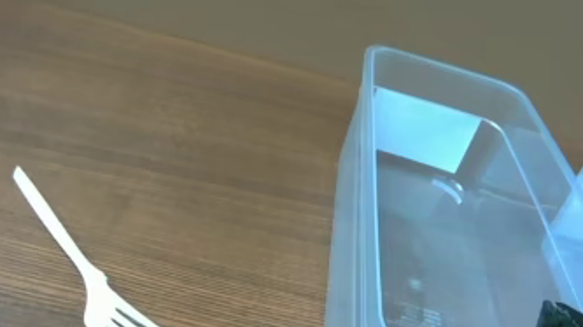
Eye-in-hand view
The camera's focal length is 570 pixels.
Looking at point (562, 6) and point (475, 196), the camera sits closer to point (475, 196).
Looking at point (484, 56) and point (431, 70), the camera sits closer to point (431, 70).
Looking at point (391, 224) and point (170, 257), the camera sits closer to point (170, 257).
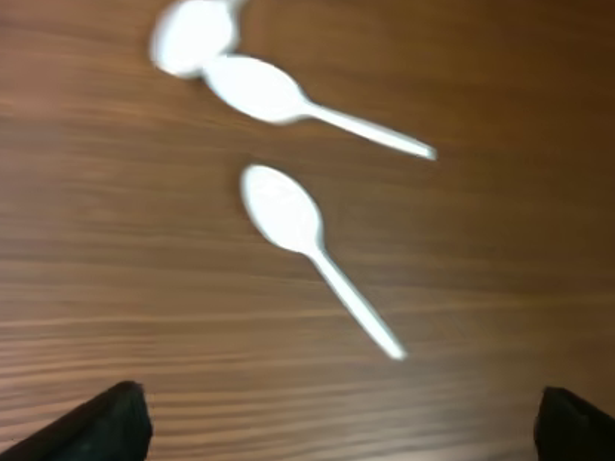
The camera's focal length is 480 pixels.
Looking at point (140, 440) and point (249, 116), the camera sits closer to point (140, 440).
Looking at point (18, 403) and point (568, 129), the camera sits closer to point (18, 403).
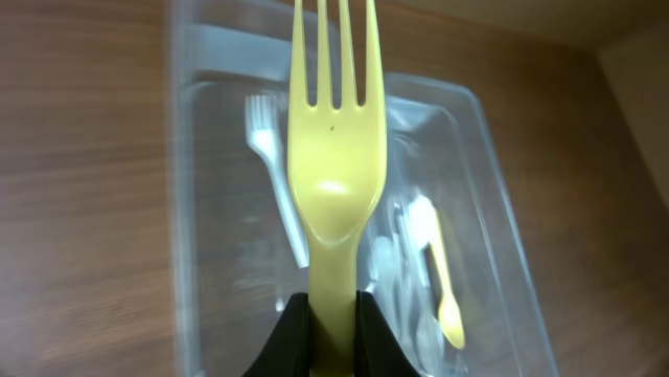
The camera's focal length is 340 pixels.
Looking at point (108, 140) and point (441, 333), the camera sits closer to point (108, 140).
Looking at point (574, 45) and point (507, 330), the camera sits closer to point (507, 330).
